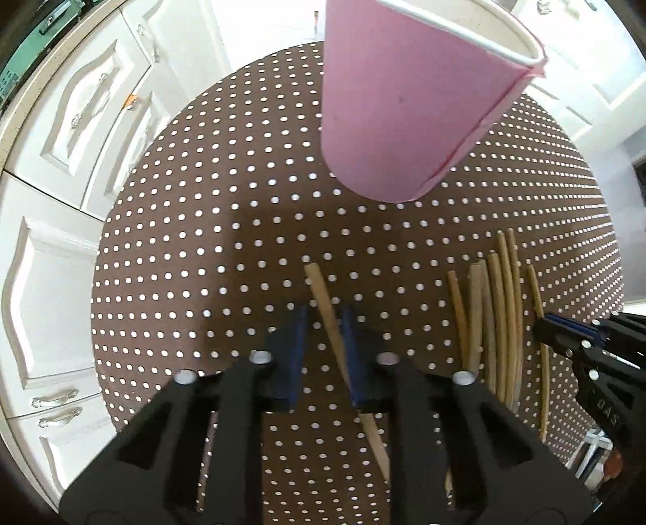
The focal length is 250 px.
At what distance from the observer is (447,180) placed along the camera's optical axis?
0.145m

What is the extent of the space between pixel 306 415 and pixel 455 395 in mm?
92

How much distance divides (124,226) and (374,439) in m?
0.213

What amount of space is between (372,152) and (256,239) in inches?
3.01

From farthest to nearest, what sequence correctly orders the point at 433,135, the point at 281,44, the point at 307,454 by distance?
1. the point at 281,44
2. the point at 307,454
3. the point at 433,135

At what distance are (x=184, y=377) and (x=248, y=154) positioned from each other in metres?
0.131

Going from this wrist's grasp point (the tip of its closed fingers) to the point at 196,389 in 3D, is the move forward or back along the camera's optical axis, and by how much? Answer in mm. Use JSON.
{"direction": "back", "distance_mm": 71}

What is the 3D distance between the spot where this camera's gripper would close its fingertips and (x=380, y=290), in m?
0.033

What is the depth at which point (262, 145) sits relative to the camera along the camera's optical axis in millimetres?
145

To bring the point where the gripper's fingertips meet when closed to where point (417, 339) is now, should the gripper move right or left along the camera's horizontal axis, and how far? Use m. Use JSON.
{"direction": "right", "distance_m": 0.052}

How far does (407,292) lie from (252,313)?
0.278 ft

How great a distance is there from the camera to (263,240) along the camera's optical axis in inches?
5.27

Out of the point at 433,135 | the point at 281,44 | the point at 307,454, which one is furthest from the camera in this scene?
the point at 281,44

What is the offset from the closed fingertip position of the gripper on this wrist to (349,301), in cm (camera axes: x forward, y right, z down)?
(-0.2, 1.3, -0.7)

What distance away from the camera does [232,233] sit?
0.440ft

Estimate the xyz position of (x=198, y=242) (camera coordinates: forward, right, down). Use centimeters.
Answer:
(13.2, -7.3, -0.4)

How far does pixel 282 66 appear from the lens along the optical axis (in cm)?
16.2

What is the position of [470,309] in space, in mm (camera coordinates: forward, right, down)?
(129, 88, 36)

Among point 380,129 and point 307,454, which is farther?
point 307,454

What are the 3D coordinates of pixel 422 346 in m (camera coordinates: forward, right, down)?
(0.125, 0.055, 0.054)

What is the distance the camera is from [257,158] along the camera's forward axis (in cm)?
14.4

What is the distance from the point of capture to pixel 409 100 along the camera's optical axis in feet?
0.200

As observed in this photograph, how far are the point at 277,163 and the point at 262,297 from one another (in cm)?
7.9

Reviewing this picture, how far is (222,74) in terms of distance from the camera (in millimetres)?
778

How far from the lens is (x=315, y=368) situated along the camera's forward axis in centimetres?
12.1

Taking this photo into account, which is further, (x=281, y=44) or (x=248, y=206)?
(x=281, y=44)

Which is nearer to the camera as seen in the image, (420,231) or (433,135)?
(433,135)
